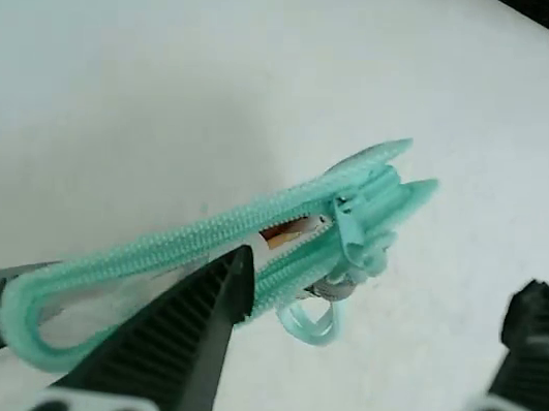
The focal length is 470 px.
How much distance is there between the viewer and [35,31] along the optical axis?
1.231ft

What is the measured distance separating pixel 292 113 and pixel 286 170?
0.160 ft

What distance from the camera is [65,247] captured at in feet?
1.088

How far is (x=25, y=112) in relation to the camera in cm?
35.7

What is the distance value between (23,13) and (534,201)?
43.4cm

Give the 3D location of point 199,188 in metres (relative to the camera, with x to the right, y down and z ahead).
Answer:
(-0.056, -0.013, 0.348)

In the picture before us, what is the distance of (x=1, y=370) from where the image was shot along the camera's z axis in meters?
0.308

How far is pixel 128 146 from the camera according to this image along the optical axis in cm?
35.4

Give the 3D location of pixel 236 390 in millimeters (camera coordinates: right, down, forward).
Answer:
(-25, 122, 314)

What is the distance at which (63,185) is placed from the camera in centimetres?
34.3

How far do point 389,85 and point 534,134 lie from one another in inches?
4.72

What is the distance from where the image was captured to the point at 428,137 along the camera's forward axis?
1.220 feet

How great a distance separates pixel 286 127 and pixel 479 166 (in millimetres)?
152

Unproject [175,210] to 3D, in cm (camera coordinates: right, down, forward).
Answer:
(-7.3, 0.3, 34.3)

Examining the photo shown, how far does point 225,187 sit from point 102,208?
0.298 ft

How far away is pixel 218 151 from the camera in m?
0.357

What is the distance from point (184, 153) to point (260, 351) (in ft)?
0.505

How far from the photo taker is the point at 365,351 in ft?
1.075
